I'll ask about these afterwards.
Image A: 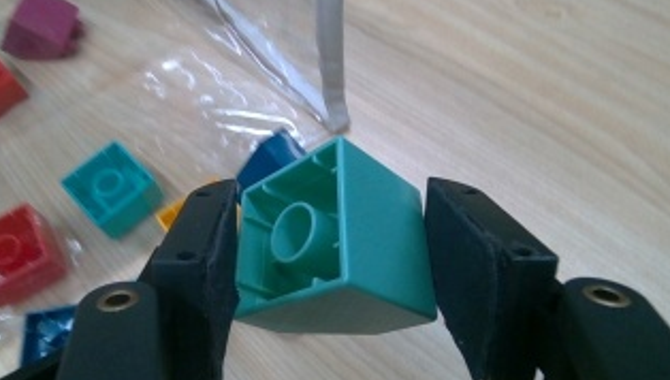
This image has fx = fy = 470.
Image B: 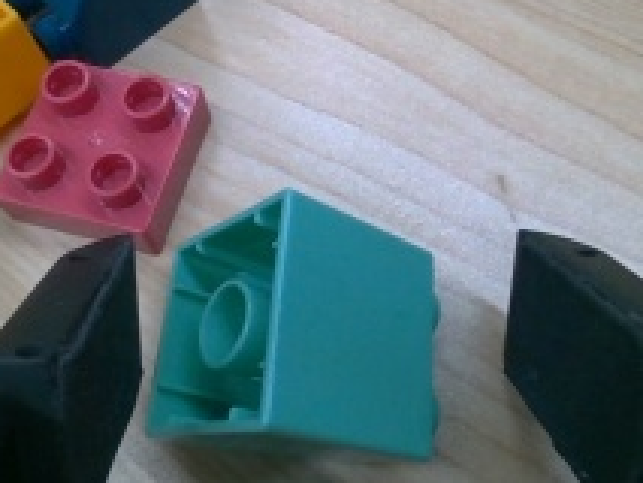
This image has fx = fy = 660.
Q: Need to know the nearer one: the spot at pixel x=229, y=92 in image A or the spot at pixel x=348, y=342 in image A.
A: spot at pixel x=348, y=342 in image A
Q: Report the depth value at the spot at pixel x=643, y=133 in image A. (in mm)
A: 250
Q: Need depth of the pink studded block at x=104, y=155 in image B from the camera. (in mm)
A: 110
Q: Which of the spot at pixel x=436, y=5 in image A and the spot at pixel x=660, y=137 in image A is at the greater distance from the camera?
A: spot at pixel x=436, y=5 in image A
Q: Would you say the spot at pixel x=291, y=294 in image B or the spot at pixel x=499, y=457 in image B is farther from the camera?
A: spot at pixel x=499, y=457 in image B
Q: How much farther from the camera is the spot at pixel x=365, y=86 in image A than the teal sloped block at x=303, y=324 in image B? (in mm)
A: 177
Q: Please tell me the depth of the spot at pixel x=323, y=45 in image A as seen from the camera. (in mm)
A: 185
